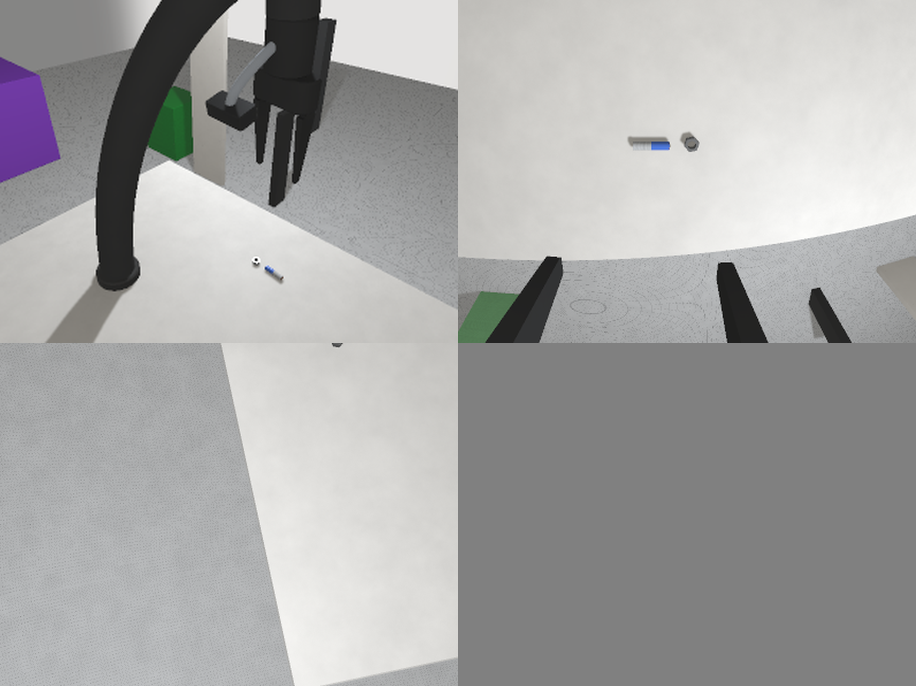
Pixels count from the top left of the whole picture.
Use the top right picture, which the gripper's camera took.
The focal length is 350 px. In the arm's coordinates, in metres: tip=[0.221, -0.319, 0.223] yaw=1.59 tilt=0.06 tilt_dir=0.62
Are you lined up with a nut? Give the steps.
Nut: pixel (692, 139)
Spot straight below the gripper: (647, 118)
Gap right in the picture ≈ 0.054 m
Gap up in the picture ≈ -0.024 m
Picture right, in the arm's axes = (cos(yaw), sin(yaw)) = (cos(1.59), sin(1.59)) = (-0.019, 1.000)
Picture up, in the arm's axes = (-sin(yaw), cos(yaw)) = (-1.000, -0.019)
Move = gap right × picture right + gap up × picture up = 0.054 × (-0.019, 1.000) + (-0.024) × (-1.000, -0.019) = (0.023, 0.054) m
Goal = tip + move = (0.221, -0.319) + (0.023, 0.054) = (0.244, -0.265) m
Distance to move = √(0.023² + 0.054²) = 0.059 m
Lined up (within 0.02 m)? 0.059 ≥ 0.02, so no
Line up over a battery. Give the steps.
Battery: pixel (652, 145)
Spot straight below the gripper: (647, 118)
Gap right in the picture ≈ 0.005 m
Gap up in the picture ≈ -0.031 m
Picture right, in the arm's axes = (cos(yaw), sin(yaw)) = (cos(1.59), sin(1.59)) = (-0.019, 1.000)
Picture up, in the arm's axes = (-sin(yaw), cos(yaw)) = (-1.000, -0.019)
Move = gap right × picture right + gap up × picture up = 0.005 × (-0.019, 1.000) + (-0.031) × (-1.000, -0.019) = (0.031, 0.006) m
Goal = tip + move = (0.221, -0.319) + (0.031, 0.006) = (0.252, -0.313) m
Distance to move = √(0.031² + 0.006²) = 0.032 m
Lined up already (within 0.02 m)? 0.032 ≥ 0.02, so no
